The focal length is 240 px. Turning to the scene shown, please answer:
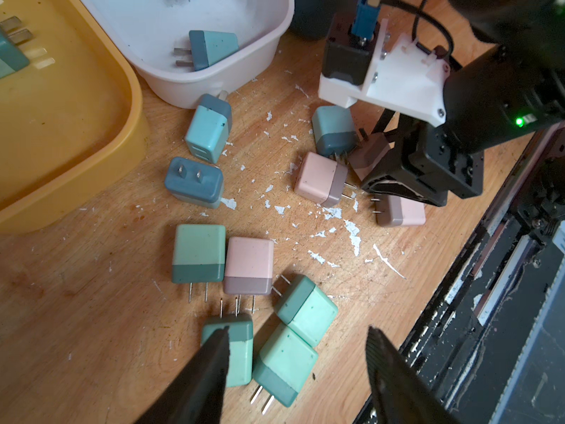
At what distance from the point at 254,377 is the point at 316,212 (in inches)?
5.91

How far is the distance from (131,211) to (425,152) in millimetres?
247

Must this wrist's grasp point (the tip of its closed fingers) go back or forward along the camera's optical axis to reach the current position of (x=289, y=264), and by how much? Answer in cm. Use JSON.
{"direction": "forward", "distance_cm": 14.5}

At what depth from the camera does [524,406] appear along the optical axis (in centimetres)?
26.7

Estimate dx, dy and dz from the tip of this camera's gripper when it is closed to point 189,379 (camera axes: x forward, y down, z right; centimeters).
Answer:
(-2.6, -0.3, -3.2)

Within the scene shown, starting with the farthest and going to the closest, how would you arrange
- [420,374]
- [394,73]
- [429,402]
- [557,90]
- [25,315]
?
[420,374], [25,315], [394,73], [557,90], [429,402]

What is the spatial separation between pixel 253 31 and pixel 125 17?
0.130 meters

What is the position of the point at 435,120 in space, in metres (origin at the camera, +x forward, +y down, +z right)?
(0.160, -0.060, 0.108)

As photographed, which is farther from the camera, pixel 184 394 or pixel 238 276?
pixel 238 276

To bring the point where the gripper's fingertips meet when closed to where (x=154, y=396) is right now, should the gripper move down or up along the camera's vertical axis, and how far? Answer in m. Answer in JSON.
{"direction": "down", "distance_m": 0.092}

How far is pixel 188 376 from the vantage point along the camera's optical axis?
0.072 metres

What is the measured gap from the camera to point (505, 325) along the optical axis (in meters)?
0.279

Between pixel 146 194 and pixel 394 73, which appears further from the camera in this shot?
pixel 146 194

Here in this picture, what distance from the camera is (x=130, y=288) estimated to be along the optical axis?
212 millimetres

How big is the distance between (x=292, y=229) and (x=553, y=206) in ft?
1.265

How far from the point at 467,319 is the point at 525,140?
276 millimetres

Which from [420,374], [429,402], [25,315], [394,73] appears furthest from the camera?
[420,374]

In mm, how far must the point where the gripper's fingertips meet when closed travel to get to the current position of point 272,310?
141

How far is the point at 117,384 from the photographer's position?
20.0 cm

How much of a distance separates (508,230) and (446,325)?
160 mm

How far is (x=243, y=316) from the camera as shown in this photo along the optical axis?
216mm

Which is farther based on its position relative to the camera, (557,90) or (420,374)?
(420,374)

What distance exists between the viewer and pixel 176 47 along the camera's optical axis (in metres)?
0.252

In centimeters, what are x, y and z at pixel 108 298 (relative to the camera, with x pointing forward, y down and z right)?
(20.8, 6.7, -14.4)

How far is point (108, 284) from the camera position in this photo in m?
0.209

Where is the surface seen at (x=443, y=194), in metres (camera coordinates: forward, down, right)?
(0.190, -0.014, 0.134)

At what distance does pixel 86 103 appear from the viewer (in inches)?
8.88
